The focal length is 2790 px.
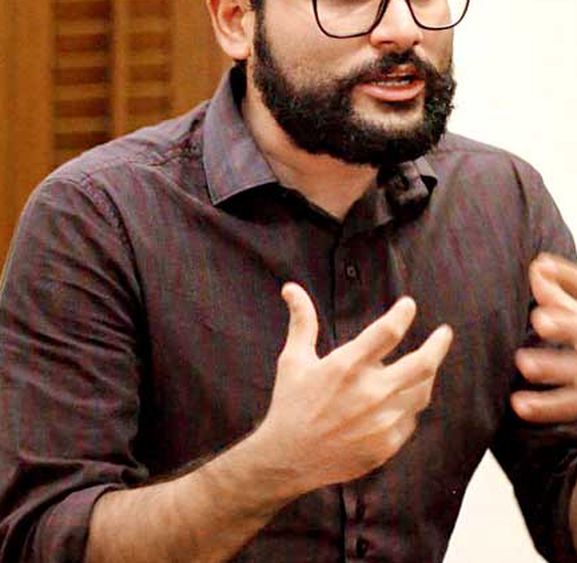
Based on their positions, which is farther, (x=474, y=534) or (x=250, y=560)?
(x=474, y=534)

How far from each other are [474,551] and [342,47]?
5.86 feet

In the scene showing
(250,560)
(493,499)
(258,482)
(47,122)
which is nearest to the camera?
(258,482)

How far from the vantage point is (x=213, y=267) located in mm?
2934

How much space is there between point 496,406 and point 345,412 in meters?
0.86

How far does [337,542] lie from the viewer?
2.90 meters

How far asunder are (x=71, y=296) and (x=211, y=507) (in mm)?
414

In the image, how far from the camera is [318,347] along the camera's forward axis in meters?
2.98

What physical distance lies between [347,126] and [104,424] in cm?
44

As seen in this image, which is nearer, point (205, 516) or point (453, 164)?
point (205, 516)

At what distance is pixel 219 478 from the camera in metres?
2.42

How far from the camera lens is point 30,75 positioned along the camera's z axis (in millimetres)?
5512

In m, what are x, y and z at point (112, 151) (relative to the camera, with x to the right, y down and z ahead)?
(-0.19, -0.14, 3.03)

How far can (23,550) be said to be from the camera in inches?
105

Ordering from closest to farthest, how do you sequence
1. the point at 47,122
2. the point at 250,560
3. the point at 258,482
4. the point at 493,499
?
1. the point at 258,482
2. the point at 250,560
3. the point at 493,499
4. the point at 47,122

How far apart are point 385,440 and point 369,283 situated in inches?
27.3

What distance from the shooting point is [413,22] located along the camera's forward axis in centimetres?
287

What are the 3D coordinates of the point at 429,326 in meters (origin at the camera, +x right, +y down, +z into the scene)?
(0.16, 0.05, 3.11)

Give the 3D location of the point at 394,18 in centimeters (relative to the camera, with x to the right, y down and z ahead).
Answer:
(11, -27, 285)

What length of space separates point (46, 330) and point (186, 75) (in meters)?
2.75

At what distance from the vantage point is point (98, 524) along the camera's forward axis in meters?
2.53

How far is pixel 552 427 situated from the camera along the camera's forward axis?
3.12 metres
